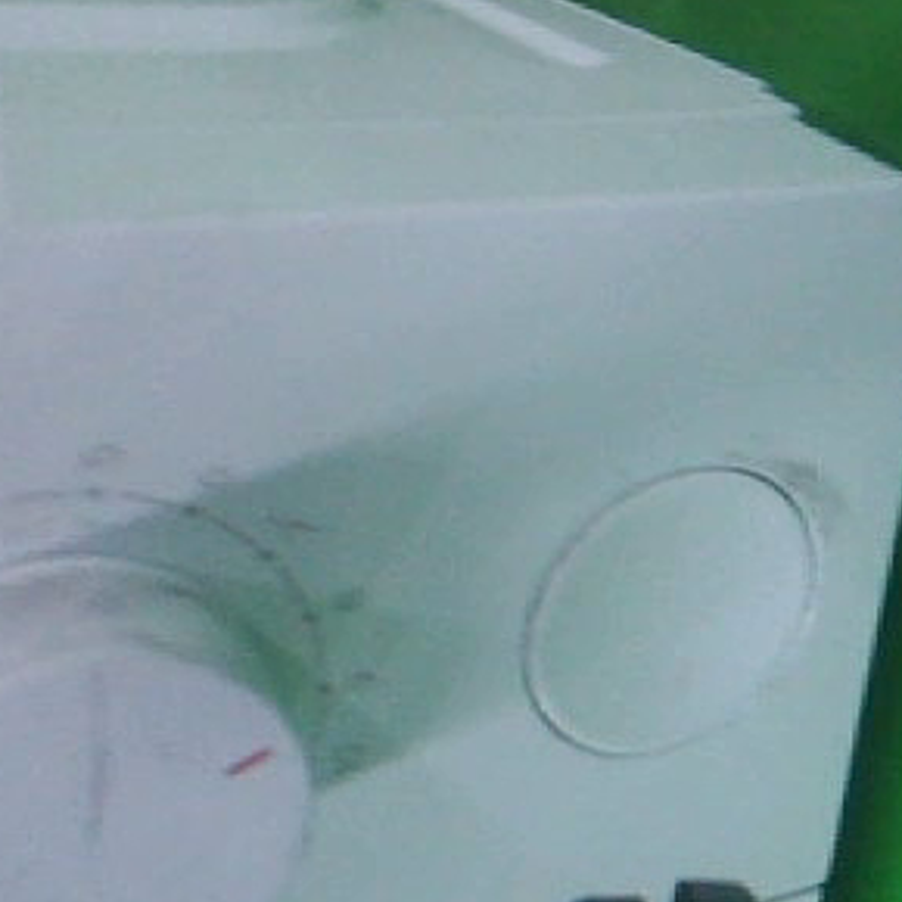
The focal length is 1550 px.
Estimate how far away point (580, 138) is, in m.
0.17
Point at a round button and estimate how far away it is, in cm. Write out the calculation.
Pixel: (673, 611)
Opposite edges: (552, 732), (791, 492)
Apparent span = √((791 − 552)² + (732 − 492)²) = 339 px
Actual span ≈ 3.6 cm
Distance = focal length × actual span ÷ apparent span = 1550 × 3.6 ÷ 339 = 16.5 cm
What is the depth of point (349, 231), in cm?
13.1
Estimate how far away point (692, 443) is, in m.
0.15
